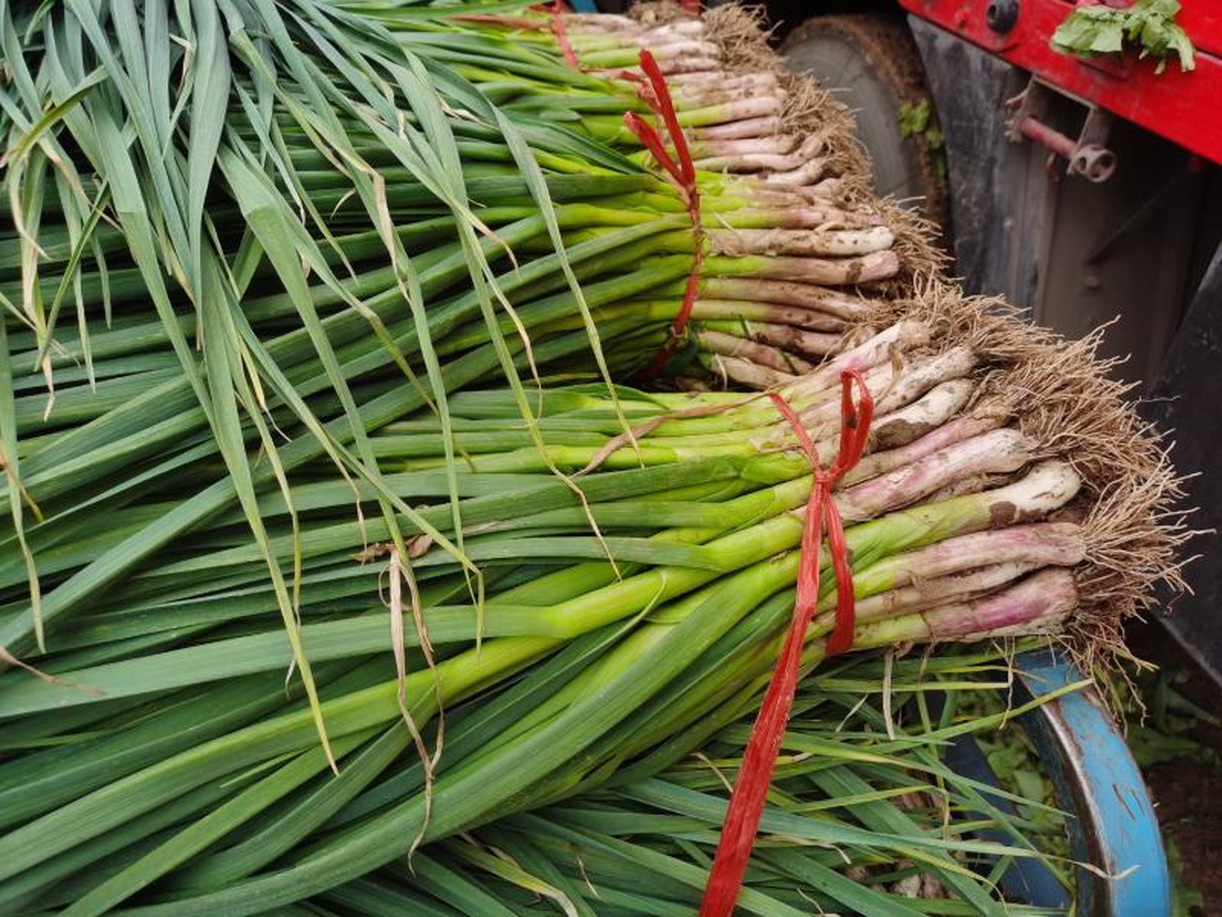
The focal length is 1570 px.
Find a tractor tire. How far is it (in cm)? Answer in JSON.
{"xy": [876, 100], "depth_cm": 147.8}
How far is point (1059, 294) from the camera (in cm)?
129.8
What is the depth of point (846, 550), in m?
0.986
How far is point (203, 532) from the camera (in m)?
0.933
